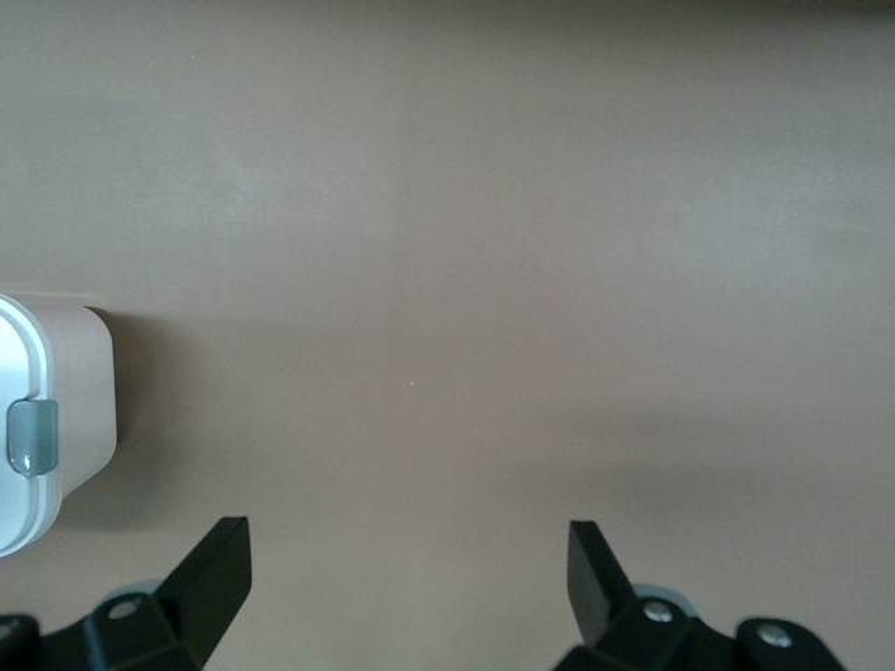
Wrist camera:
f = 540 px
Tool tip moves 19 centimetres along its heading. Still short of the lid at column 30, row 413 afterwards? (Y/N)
Y
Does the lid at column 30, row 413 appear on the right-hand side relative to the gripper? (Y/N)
N
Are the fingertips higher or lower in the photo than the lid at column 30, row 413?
lower
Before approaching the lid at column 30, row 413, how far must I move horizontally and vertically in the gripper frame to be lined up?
34.2 centimetres left, then 3.7 centimetres down
